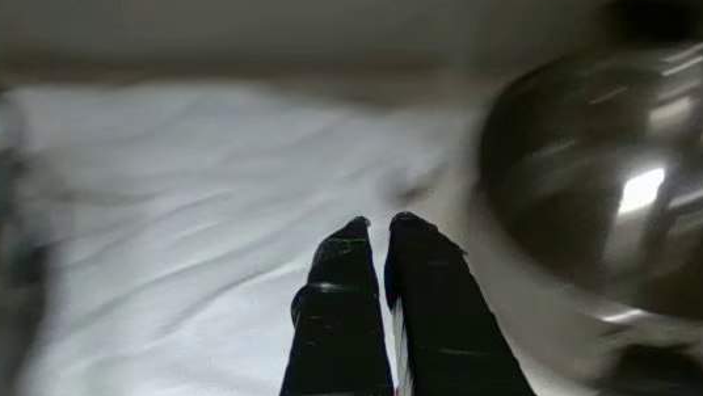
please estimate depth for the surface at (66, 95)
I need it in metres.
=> 0.771
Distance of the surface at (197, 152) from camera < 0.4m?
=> no
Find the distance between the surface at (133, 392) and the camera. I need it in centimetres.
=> 57.8
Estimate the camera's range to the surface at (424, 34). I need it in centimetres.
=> 74.6
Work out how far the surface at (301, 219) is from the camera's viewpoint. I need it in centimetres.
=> 66.7
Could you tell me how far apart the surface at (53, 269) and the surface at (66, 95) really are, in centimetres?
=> 19.4
